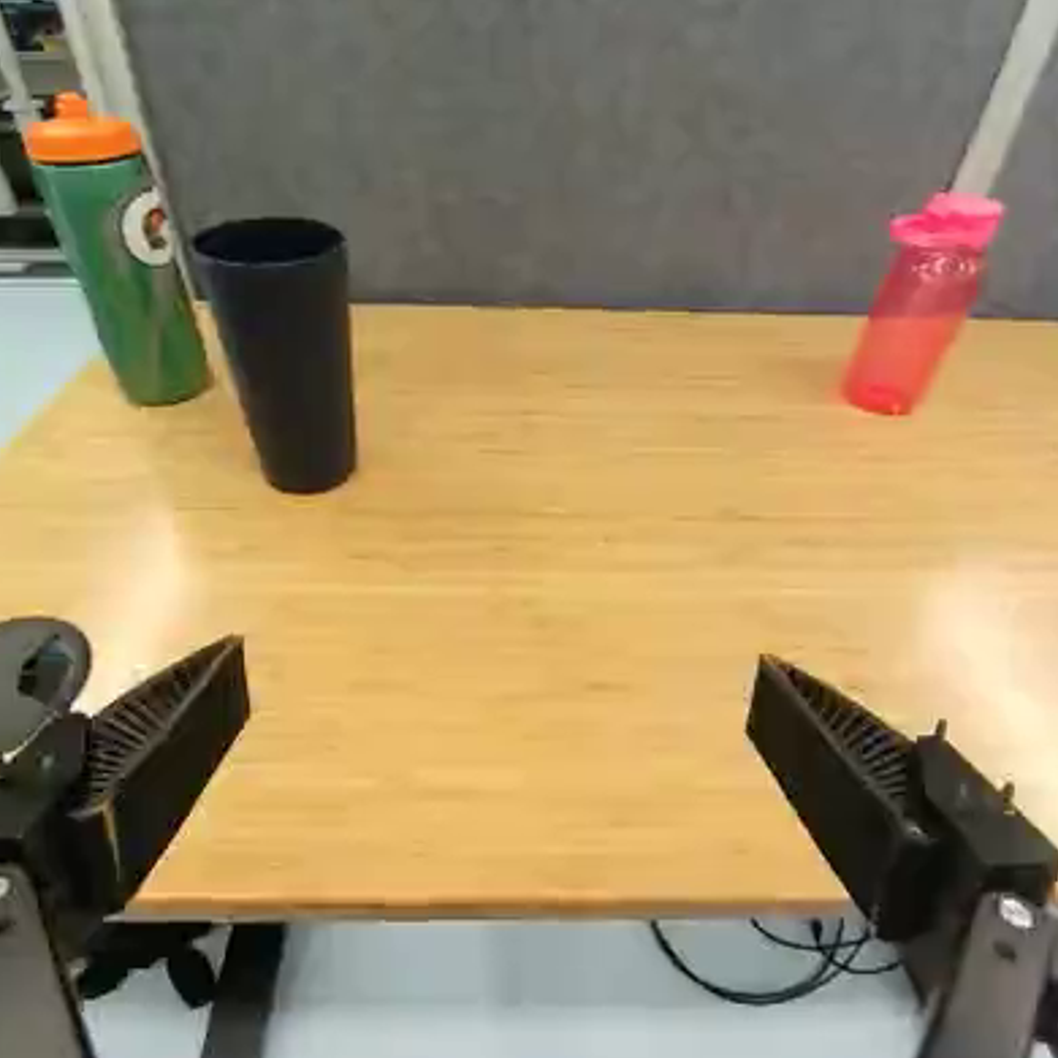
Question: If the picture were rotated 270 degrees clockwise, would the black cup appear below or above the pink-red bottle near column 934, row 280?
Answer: Below

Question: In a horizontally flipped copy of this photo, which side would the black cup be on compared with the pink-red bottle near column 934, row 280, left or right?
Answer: Right

